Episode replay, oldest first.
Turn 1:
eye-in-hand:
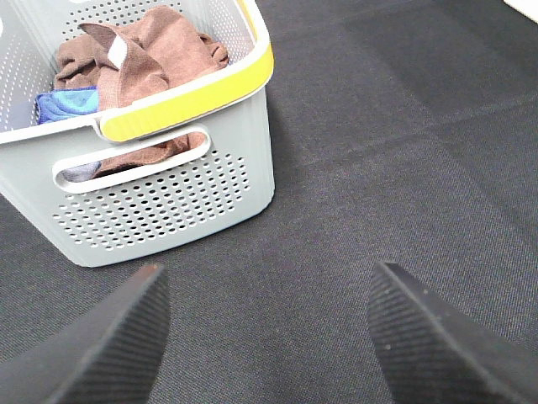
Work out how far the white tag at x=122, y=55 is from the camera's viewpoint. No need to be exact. around 48 cm
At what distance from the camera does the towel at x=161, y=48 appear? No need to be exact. around 56 cm
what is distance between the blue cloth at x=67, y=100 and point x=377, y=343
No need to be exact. around 48 cm
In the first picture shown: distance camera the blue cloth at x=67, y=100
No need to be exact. around 49 cm
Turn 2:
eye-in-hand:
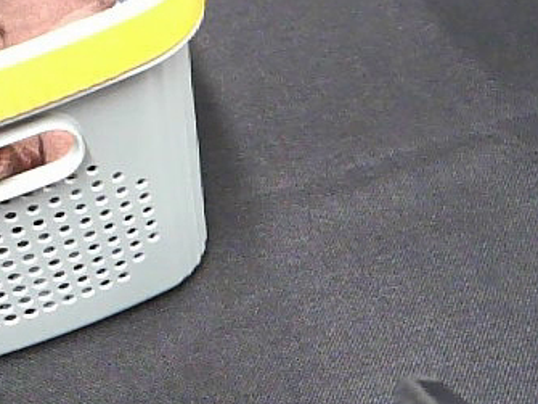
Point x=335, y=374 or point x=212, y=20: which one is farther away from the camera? point x=212, y=20
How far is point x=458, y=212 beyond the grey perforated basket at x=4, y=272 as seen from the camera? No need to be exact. around 11 cm
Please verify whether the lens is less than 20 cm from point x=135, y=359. no
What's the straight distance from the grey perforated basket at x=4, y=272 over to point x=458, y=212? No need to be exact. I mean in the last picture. around 26 cm
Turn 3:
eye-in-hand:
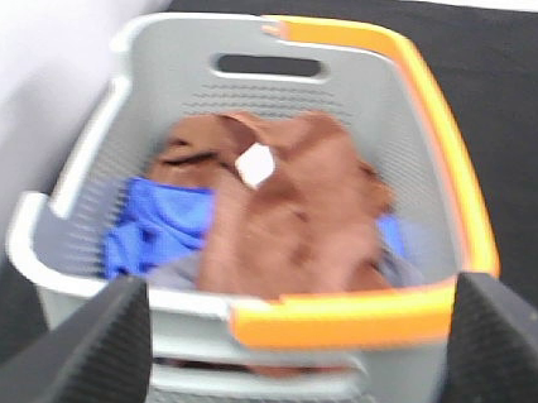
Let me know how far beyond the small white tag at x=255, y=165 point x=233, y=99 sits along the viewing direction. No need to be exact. around 12 cm
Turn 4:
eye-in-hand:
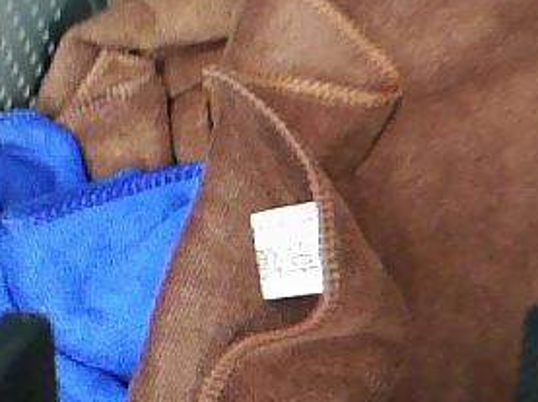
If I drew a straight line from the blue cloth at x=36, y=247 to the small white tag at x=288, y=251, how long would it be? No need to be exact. around 8 cm
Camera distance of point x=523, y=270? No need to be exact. around 32 cm
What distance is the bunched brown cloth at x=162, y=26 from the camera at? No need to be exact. around 34 cm
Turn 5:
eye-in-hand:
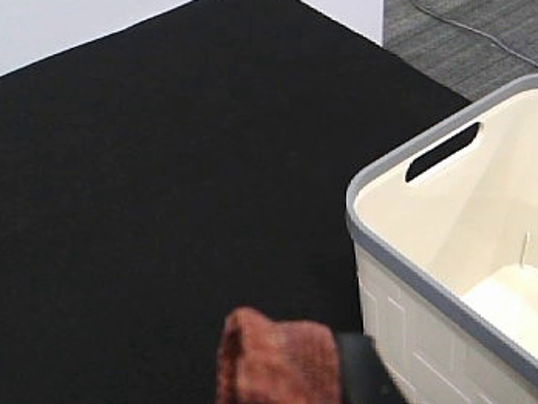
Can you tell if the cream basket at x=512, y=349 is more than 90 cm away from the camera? no
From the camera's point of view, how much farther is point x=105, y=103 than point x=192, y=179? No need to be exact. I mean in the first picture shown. around 9 cm
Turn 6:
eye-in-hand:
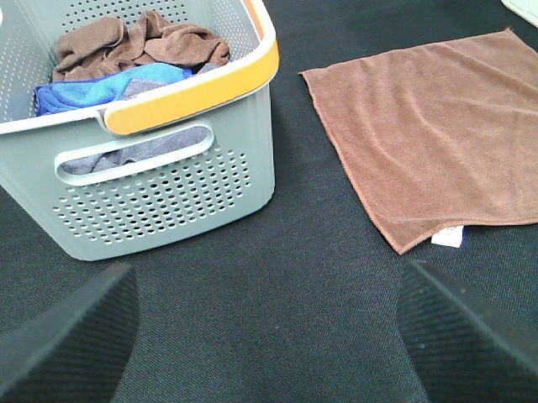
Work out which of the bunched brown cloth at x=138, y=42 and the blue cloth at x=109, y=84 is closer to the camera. the blue cloth
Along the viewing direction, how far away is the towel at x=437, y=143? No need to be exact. around 50 cm
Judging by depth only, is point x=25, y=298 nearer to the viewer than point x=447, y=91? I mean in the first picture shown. yes
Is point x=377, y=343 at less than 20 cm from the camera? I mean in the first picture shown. yes
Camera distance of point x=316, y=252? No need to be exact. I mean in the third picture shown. around 48 cm
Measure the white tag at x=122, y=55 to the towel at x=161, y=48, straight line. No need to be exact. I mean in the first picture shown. around 9 cm
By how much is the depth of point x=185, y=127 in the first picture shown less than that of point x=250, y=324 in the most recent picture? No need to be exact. 6 cm
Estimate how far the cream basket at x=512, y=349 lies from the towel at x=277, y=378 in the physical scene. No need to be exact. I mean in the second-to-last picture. around 36 cm
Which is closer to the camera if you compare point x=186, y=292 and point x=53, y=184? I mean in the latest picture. point x=53, y=184
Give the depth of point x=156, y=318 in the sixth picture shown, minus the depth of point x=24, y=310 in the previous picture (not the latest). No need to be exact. -36 cm
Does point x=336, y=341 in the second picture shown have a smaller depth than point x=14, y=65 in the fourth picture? no
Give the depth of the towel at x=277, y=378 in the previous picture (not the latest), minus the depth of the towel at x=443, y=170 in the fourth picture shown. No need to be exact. -23 cm
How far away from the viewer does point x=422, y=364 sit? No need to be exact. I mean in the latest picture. around 11 cm
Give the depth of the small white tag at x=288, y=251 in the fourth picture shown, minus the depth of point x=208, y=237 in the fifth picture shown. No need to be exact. -52 cm
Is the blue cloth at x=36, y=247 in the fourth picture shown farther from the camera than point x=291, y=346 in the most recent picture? no
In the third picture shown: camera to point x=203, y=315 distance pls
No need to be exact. around 31 cm
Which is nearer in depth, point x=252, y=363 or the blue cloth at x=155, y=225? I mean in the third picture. point x=252, y=363
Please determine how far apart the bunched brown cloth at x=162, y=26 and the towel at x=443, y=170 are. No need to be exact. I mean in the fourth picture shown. around 11 cm
